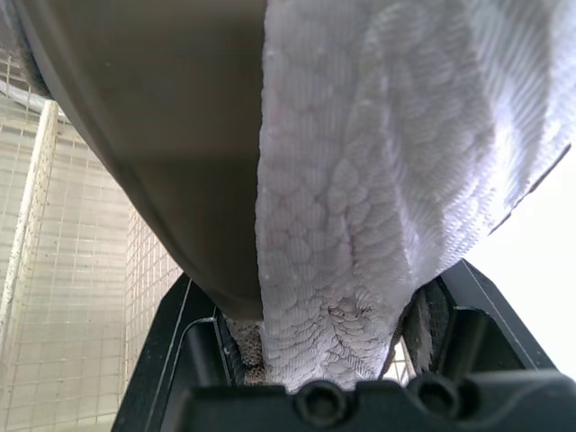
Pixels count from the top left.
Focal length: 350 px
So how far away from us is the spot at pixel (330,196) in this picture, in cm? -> Approx. 5.7 centimeters.
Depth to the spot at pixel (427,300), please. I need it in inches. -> Approx. 2.8 inches.
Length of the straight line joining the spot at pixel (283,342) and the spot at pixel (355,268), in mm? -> Approx. 24 millimeters.
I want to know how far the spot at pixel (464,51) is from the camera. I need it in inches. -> Approx. 2.2 inches.
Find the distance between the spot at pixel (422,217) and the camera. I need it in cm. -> Approx. 5.9 centimeters.
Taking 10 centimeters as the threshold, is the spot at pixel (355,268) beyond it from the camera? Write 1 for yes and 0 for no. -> 0
